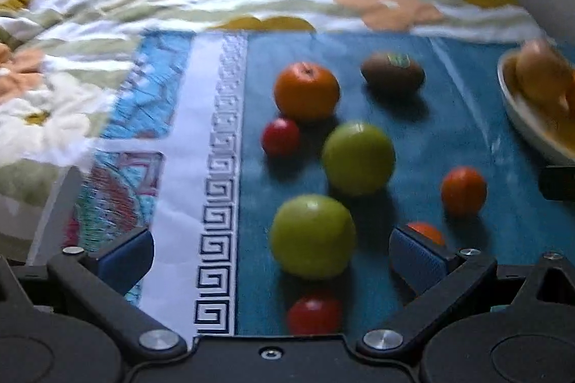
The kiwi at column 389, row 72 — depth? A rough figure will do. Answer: 35 centimetres.
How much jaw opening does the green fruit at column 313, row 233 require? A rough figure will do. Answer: 5 centimetres.
